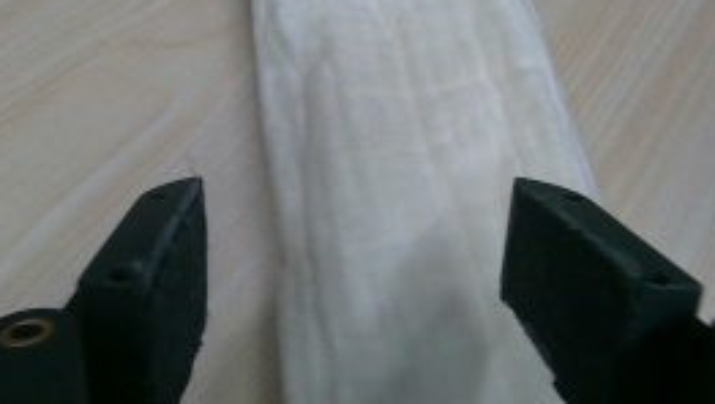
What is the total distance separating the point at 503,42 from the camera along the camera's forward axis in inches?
6.34

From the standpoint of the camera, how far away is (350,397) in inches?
3.96

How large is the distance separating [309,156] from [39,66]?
0.08 meters

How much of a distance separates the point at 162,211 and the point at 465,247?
6.2cm

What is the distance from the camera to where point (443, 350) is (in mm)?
106

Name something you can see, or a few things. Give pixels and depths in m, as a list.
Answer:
- cloth (397, 105): 0.144 m

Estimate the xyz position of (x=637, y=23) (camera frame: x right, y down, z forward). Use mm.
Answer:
(82, -53, 179)

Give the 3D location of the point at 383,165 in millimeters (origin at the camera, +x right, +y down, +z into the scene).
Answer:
(5, -8, 131)

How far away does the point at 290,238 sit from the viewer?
134 mm

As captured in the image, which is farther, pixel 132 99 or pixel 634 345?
pixel 132 99

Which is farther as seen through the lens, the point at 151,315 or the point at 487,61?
the point at 487,61

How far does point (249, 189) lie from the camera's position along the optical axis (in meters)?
0.14

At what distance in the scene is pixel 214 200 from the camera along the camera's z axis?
0.14 m

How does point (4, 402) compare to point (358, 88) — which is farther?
point (358, 88)

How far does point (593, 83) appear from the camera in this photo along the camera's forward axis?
0.17 m

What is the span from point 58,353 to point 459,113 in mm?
108

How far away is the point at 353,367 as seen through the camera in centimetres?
10.4

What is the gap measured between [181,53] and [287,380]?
92mm
